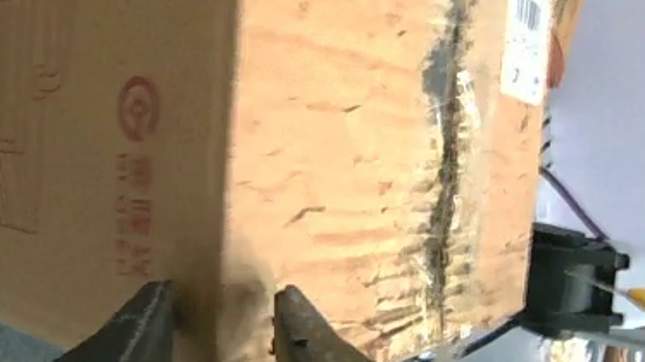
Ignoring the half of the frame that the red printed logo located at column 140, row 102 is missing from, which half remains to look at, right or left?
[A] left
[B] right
A
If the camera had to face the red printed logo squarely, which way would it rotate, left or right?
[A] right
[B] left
B
